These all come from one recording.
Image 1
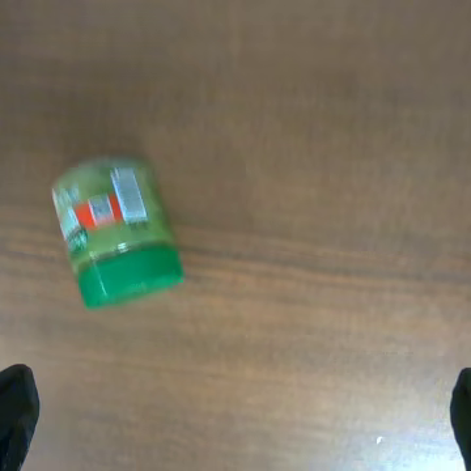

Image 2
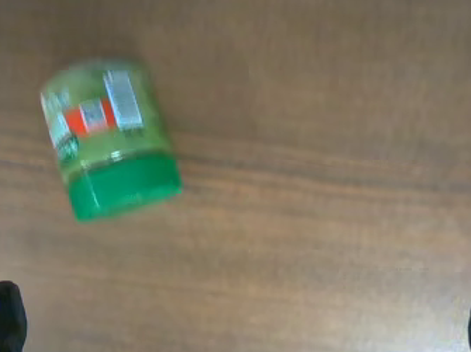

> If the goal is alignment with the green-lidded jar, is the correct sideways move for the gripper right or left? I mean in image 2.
left
